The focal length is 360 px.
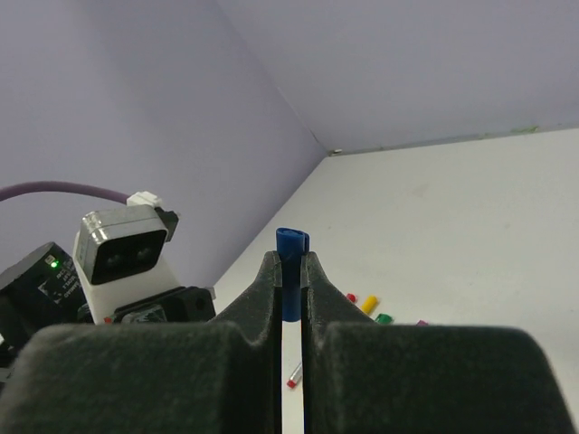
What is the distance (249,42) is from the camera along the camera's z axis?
80.8cm

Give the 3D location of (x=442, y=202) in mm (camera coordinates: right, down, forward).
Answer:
(213, -27, 511)

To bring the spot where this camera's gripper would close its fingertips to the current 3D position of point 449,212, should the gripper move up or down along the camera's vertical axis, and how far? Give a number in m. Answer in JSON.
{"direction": "up", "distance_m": 0.029}

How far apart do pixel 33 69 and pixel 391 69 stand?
2.082 ft

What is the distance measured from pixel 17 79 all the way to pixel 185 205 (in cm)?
36.5

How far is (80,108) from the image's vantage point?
0.66 m

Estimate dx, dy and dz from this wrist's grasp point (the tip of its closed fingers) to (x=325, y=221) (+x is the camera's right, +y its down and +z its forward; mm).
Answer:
(58, -15, 534)

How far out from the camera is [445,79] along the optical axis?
1.874 feet

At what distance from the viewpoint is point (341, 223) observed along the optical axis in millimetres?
644

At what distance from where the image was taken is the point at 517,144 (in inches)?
19.72

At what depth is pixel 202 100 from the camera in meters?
0.78

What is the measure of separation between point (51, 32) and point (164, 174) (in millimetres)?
313

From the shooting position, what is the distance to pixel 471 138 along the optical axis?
1.997 feet

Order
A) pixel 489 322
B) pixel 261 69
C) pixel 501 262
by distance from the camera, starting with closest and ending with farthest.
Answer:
pixel 489 322, pixel 501 262, pixel 261 69

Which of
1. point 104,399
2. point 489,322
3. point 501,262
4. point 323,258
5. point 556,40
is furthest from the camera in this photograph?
point 323,258

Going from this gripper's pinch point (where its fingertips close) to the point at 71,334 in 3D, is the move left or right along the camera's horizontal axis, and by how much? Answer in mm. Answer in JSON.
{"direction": "left", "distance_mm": 21}

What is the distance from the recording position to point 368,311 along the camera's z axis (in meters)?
0.45

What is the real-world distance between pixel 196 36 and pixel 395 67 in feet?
1.42

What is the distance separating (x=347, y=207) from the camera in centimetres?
67.1

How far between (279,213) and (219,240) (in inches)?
6.01

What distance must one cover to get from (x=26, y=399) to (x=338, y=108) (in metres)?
0.82

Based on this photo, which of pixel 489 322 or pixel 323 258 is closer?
pixel 489 322

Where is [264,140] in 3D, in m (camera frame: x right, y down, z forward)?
(-0.075, -0.197, 0.862)

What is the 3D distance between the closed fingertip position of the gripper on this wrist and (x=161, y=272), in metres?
0.13

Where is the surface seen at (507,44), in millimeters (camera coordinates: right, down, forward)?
(286, -238, 471)

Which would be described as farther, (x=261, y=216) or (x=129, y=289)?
(x=261, y=216)

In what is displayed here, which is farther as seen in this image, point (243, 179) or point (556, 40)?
point (243, 179)
